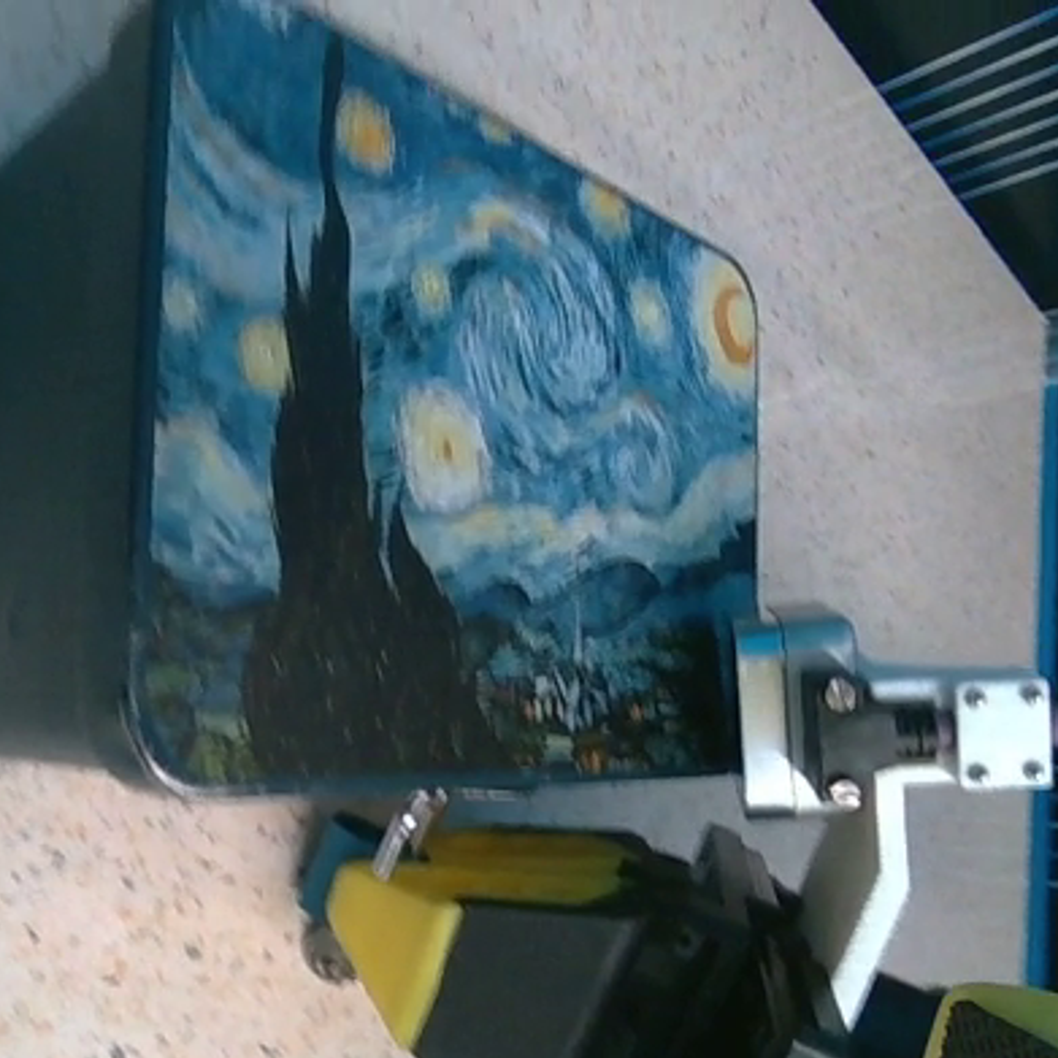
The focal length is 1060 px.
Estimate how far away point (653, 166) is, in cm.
37.5
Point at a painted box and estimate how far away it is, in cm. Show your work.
Pixel: (428, 434)
Opposite edges: (407, 787), (411, 70)
Apparent span = √((411 - 407)² + (787 - 70)²) = 717 px
True span ≈ 12.7 cm
Distance from the camera = focal length · true span / apparent span = 1060 · 12.7 / 717 = 18.8 cm
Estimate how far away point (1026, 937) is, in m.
0.64
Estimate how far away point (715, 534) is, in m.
0.25
